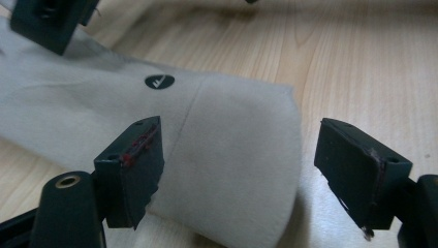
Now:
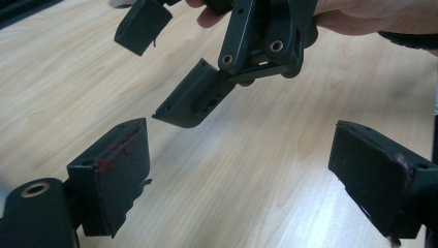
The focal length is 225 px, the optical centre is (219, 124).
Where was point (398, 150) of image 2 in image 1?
on the gripper
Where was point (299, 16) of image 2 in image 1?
moved
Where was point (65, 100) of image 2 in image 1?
out of view
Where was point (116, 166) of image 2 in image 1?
on the gripper
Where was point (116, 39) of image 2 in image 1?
moved
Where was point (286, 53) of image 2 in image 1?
moved
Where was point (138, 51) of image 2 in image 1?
moved
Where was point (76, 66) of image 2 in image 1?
out of view
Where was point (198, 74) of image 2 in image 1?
moved
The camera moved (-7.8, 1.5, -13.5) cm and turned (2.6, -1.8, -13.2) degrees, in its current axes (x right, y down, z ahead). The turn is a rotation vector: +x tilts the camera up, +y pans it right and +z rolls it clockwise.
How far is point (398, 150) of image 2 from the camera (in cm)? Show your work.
Match in image 1: it moves with the camera, so can't triangulate
Estimated depth ≈ 7.0 cm
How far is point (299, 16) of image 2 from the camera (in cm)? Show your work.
Match in image 1: it moved, so can't triangulate
Estimated depth ≈ 9.6 cm
